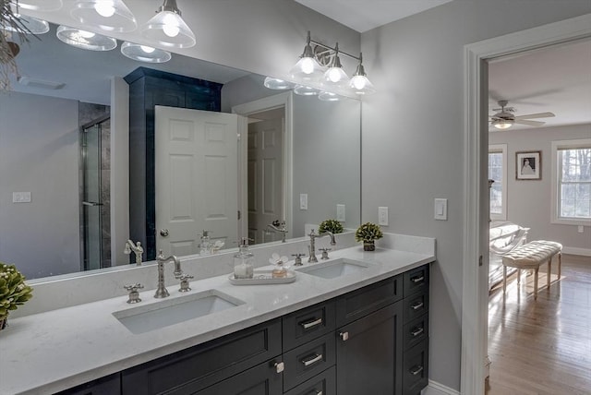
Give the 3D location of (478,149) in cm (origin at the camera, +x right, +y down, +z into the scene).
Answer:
(104, -28, 206)

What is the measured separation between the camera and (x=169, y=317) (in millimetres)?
1420

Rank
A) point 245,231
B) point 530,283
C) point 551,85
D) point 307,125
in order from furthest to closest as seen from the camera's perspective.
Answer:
point 530,283 → point 551,85 → point 307,125 → point 245,231

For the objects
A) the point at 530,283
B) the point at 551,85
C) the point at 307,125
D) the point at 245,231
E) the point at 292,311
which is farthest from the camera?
the point at 530,283

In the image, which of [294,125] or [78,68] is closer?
[78,68]

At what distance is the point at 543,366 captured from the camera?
2.65 metres

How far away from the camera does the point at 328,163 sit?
8.41ft

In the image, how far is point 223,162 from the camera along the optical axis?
1.93 m

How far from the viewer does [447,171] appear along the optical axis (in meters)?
2.19

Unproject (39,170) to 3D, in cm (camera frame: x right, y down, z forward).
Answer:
(-96, -10, 135)

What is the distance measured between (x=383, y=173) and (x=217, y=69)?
1.30 m

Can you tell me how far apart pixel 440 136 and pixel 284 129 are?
960 mm

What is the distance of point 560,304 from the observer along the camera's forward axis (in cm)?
400

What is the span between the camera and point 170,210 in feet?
5.63

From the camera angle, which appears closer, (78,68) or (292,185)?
(78,68)

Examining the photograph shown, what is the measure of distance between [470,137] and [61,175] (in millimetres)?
2045

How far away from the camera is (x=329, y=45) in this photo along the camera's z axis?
7.84 ft

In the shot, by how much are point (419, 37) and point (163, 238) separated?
195 centimetres

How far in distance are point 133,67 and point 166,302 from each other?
3.28ft

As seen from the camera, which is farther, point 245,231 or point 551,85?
point 551,85

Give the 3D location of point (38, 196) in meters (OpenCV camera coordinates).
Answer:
(-0.96, -0.01, 1.36)

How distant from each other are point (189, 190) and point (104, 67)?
25.0 inches

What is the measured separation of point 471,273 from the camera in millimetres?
2104
